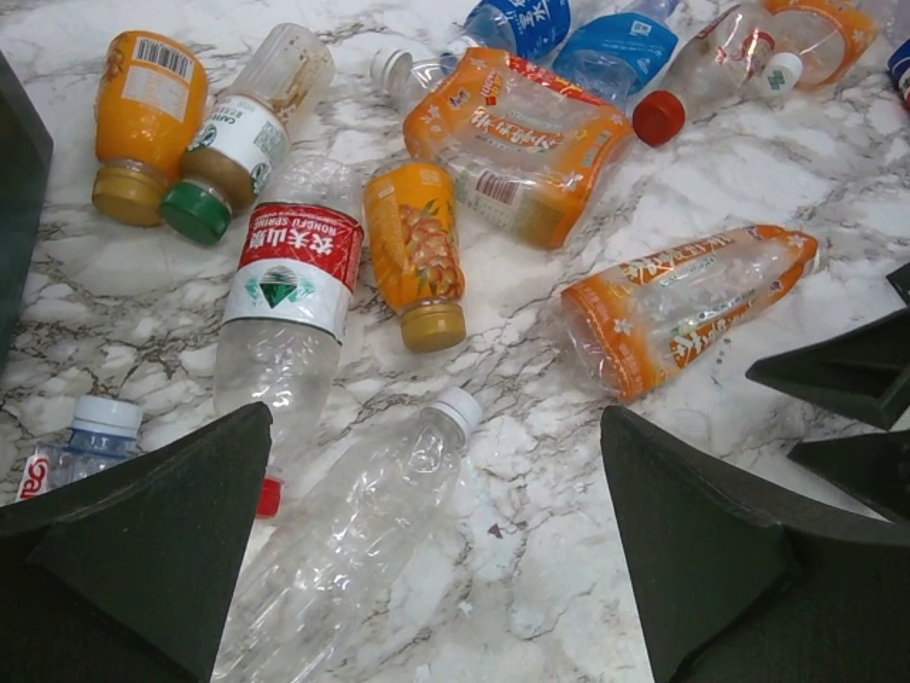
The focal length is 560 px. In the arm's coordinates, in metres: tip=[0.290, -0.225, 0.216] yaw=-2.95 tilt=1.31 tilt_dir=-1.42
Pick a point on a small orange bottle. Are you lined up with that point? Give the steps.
Small orange bottle: pixel (152, 91)
Going straight down, the gripper lands at: (391, 520)
Offset right in the picture ≈ -0.168 m
Offset up in the picture ≈ 0.248 m
Picture right, in the arm's axes = (cos(yaw), sin(yaw)) = (cos(-2.95), sin(-2.95)) = (-0.982, -0.190)
Picture up, in the arm's axes = (-sin(yaw), cos(yaw)) = (0.190, -0.982)
Move = offset right · picture right + offset up · picture up = -0.168 · (-0.982, -0.190) + 0.248 · (0.190, -0.982) = (0.212, -0.212) m
New position = tip + move = (0.290, -0.225) + (0.212, -0.212) = (0.502, -0.437) m
Length of the move = √(0.212² + (-0.212)²) = 0.300 m
Lined up (within 0.02 m)? 0.300 ≥ 0.02, so no
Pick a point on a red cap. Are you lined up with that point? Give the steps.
Red cap: pixel (659, 117)
Going straight down, the gripper lands at: (391, 520)
Offset right in the picture ≈ 0.196 m
Offset up in the picture ≈ 0.314 m
Picture right, in the arm's axes = (cos(yaw), sin(yaw)) = (cos(-2.95), sin(-2.95)) = (-0.982, -0.190)
Picture up, in the arm's axes = (-sin(yaw), cos(yaw)) = (0.190, -0.982)
Move = offset right · picture right + offset up · picture up = 0.196 · (-0.982, -0.190) + 0.314 · (0.190, -0.982) = (-0.133, -0.346) m
New position = tip + move = (0.290, -0.225) + (-0.133, -0.346) = (0.157, -0.571) m
Length of the move = √((-0.133)² + (-0.346)²) = 0.371 m
Lined up (within 0.02 m)? 0.371 ≥ 0.02, so no
